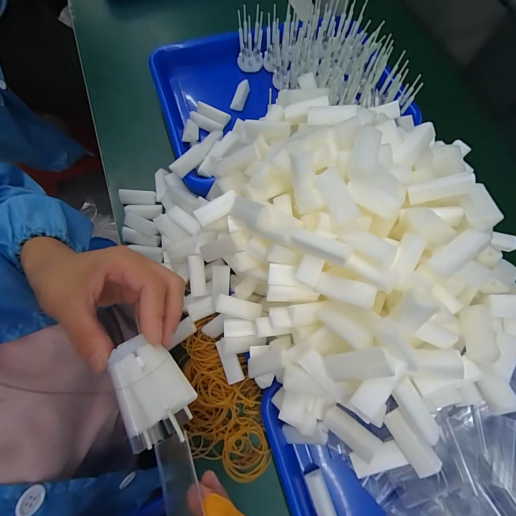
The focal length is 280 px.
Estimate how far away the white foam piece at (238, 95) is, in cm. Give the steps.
Opposite edges: (247, 79), (235, 111)
True size ≈ 4.9 cm
Size in the image = √((247 − 235)² + (111 − 79)²) = 34 px
Distance = focal length × true size ÷ size in the image = 280 × 4.9 ÷ 34 = 40.4 cm
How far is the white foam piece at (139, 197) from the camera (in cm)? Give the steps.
Opposite edges: (119, 196), (156, 196)
True size ≈ 5.0 cm
Size in the image = 156 − 119 = 37 px
Distance = focal length × true size ÷ size in the image = 280 × 5.0 ÷ 37 = 37.8 cm
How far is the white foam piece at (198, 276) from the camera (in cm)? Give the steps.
Opposite edges: (195, 255), (199, 296)
True size ≈ 4.8 cm
Size in the image = √((199 − 195)² + (296 − 255)²) = 41 px
Distance = focal length × true size ÷ size in the image = 280 × 4.8 ÷ 41 = 32.8 cm
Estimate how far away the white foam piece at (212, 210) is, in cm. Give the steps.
Opposite edges: (194, 216), (236, 194)
True size ≈ 4.5 cm
Size in the image = √((236 − 194)² + (216 − 194)²) = 47 px
Distance = focal length × true size ÷ size in the image = 280 × 4.5 ÷ 47 = 26.8 cm
